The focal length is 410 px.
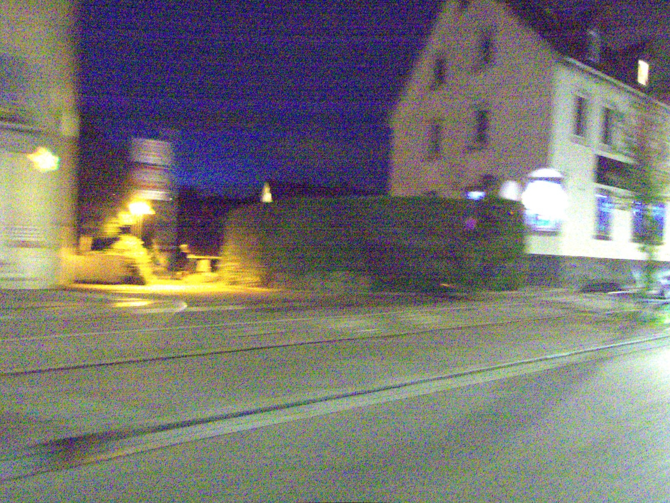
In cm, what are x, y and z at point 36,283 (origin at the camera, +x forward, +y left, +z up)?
(982, 691, -73)

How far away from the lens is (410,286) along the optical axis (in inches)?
461

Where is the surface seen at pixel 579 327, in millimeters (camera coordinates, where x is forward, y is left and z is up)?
(7534, -4583, -1375)

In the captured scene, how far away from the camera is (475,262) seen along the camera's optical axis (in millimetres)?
11765

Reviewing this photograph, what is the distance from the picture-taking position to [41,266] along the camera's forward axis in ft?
32.6

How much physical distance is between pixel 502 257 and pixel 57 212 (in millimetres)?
13917

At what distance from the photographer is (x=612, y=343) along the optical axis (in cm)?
662

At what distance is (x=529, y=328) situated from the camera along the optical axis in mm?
7400

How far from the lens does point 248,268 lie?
16.6 metres

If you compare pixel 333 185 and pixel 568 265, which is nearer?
pixel 568 265

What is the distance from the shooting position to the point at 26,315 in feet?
21.8

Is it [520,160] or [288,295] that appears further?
[520,160]

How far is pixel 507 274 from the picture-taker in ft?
41.2

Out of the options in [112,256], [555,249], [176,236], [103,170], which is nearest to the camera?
[555,249]

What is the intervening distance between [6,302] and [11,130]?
401cm

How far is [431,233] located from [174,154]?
7.13 meters

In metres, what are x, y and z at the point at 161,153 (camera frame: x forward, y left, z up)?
(10.68, 4.40, 2.40)

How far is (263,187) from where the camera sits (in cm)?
4745

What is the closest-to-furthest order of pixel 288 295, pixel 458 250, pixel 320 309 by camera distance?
pixel 320 309, pixel 288 295, pixel 458 250

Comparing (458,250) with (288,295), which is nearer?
(288,295)

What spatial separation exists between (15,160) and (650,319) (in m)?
14.3

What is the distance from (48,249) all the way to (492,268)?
39.9ft

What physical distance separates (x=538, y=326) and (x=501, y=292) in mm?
4598
